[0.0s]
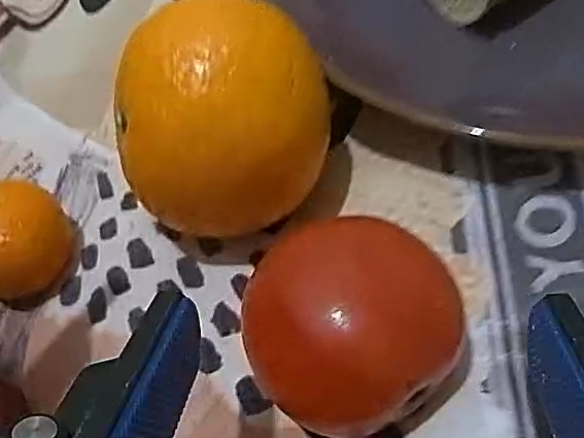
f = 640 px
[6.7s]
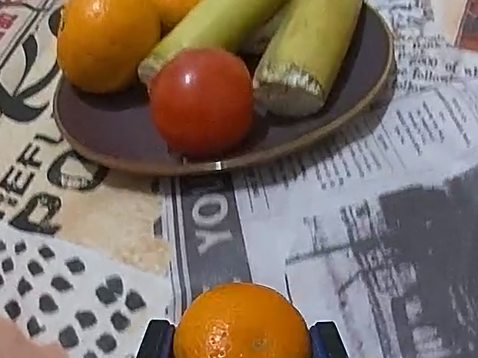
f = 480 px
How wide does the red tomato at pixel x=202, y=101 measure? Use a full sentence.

The red tomato at pixel x=202, y=101 has a width of 4.7 cm.

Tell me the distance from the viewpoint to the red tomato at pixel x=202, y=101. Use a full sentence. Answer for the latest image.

The photo places the red tomato at pixel x=202, y=101 at a depth of 19.5 cm.

